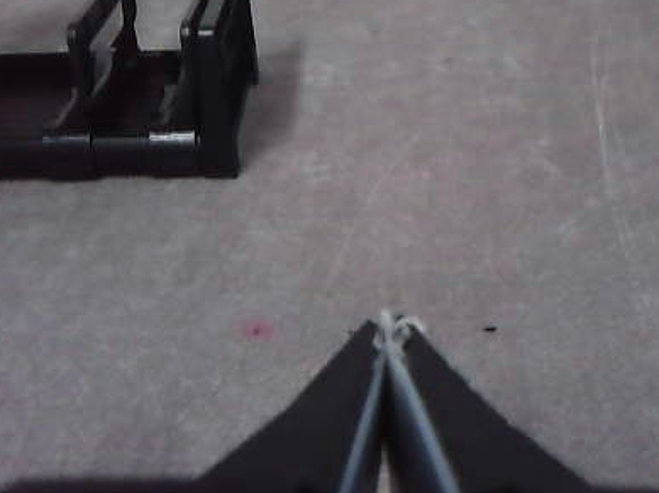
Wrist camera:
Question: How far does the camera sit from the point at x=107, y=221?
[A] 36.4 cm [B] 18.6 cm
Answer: A

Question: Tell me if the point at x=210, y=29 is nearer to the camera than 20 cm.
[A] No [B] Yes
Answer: A

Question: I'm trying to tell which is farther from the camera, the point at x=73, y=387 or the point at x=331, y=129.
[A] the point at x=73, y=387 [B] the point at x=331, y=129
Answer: B

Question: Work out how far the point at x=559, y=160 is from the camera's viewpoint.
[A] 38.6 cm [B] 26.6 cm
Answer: A

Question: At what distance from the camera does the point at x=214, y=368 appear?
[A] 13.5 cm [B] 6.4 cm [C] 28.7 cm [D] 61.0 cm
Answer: C

